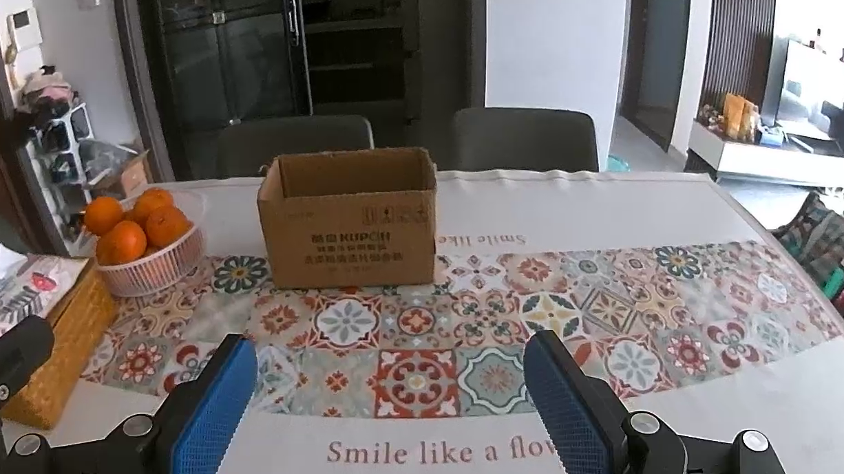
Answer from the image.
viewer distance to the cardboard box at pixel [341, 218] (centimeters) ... 54
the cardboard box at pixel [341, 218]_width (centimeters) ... 22
